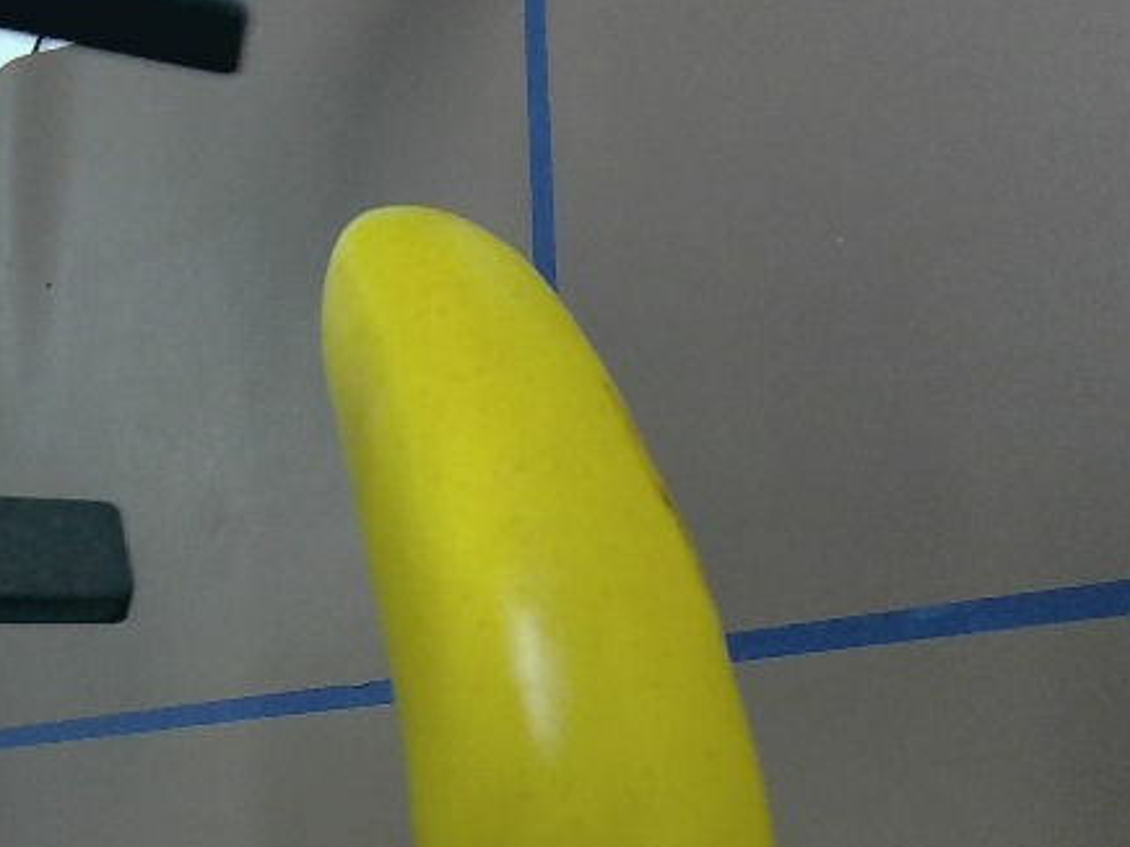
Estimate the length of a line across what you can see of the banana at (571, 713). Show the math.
Actual size ≈ 3.2 cm
Opposite edges: (407, 734), (737, 692)
Size in the image = sqrt((737 - 407)^2 + (734 - 692)^2) = 333 px
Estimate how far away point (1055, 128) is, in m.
0.384
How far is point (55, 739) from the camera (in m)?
0.594
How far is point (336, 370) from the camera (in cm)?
14.7
